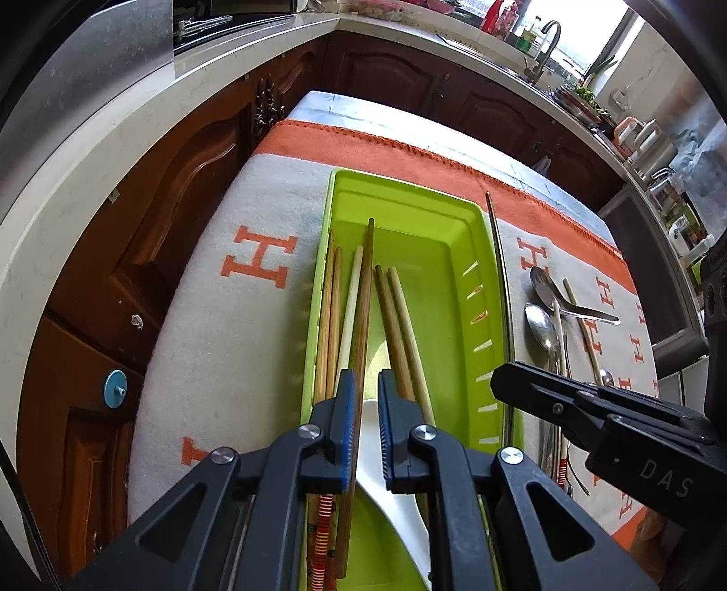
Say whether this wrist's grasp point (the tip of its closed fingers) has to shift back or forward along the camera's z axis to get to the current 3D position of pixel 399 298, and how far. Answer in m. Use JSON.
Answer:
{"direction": "forward", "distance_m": 0.057}

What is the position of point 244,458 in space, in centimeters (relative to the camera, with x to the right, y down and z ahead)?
(-3.5, 4.5, 7.0)

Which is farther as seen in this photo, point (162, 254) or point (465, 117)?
point (465, 117)

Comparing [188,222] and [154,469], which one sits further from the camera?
[188,222]

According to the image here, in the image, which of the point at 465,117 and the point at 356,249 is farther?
the point at 465,117

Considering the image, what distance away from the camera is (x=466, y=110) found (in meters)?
0.616

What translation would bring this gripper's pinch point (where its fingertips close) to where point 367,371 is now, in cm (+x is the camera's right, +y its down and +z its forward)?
(0.4, 0.3, 3.5)

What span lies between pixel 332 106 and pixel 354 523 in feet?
1.468

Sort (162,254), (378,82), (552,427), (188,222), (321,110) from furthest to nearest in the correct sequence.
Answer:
(378,82) → (321,110) → (188,222) → (162,254) → (552,427)

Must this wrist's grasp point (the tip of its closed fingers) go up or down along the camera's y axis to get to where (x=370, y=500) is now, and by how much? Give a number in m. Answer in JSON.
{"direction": "down", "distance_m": 0.074}

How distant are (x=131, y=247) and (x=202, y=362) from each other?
0.137 metres

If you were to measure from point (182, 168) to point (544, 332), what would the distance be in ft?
1.266

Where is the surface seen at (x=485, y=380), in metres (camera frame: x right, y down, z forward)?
(0.079, 0.046, 0.161)

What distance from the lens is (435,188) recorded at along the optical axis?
266 mm

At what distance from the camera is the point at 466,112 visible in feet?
2.043

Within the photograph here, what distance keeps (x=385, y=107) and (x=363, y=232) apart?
0.930 ft

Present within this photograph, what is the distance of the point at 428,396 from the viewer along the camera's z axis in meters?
0.162

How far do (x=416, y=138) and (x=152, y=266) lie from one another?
1.142ft

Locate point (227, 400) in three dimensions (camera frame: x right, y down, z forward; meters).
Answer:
(-0.076, 0.052, 0.139)

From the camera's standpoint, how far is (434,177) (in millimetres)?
274

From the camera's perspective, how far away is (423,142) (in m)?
0.315

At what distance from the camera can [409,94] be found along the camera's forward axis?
0.606 meters

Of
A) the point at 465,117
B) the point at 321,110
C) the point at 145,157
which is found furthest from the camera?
the point at 465,117

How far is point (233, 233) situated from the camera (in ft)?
0.607

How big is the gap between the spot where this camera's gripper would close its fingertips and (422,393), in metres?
0.051

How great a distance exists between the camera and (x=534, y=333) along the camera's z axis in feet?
0.678

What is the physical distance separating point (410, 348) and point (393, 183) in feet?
0.377
